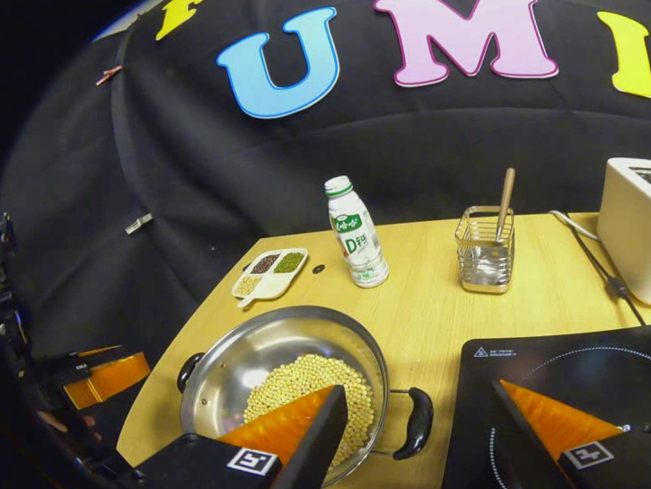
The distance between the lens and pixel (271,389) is 34.4 centimetres.
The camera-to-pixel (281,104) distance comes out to 64.1 centimetres.
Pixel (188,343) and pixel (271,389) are 28.5 centimetres apart.
